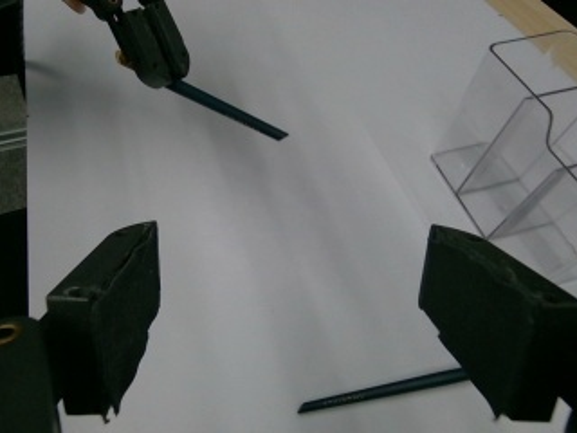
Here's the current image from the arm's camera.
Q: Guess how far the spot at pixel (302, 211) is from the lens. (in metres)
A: 0.297 metres
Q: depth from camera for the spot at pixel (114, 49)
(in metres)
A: 0.381 metres
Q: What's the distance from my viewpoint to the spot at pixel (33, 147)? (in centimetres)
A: 30.9 centimetres
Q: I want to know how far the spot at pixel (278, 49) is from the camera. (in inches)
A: 15.7 inches
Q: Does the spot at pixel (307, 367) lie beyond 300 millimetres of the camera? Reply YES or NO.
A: NO
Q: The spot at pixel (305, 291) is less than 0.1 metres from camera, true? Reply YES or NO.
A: NO
